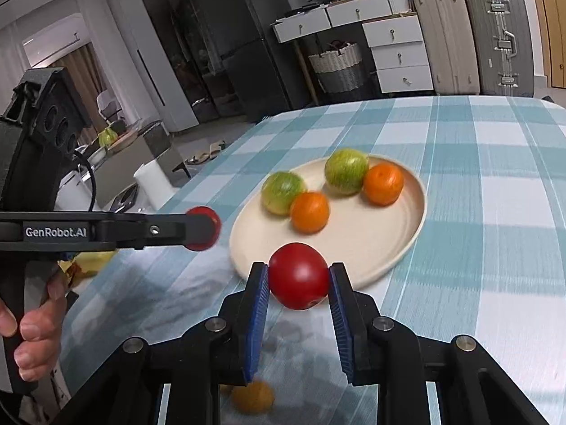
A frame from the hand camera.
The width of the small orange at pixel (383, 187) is 0.038 m.
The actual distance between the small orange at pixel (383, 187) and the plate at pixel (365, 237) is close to 0.052 m.
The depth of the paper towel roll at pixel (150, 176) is 0.621 m.
